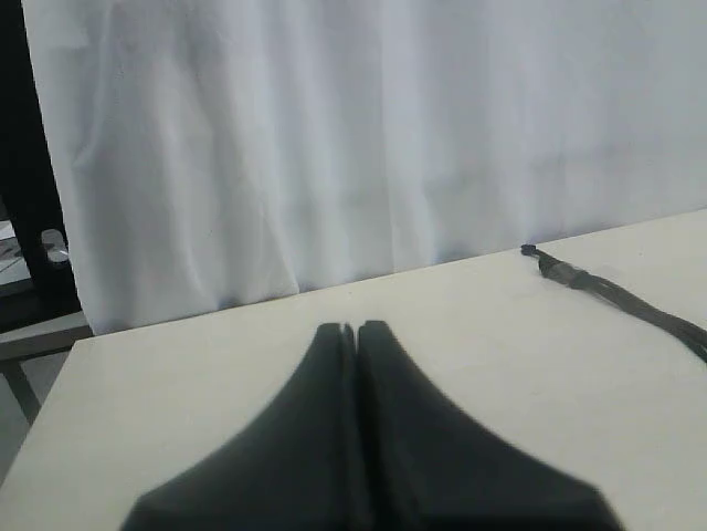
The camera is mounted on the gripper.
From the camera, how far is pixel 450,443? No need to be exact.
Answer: It's about 7 centimeters away.
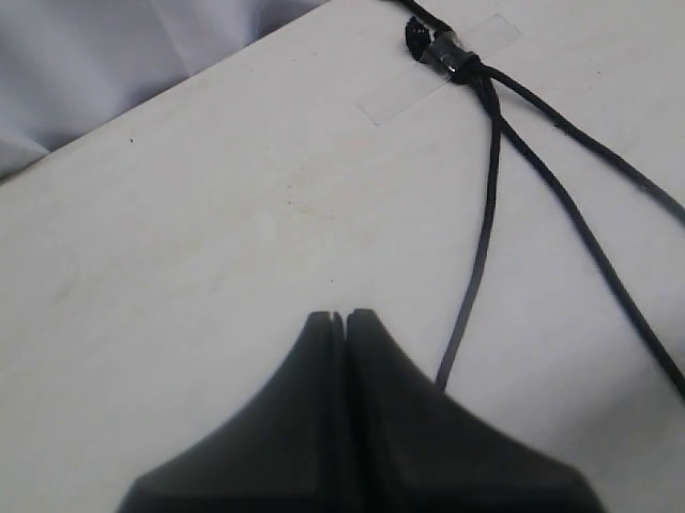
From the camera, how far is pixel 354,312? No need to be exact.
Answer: It's about 35 centimeters away.
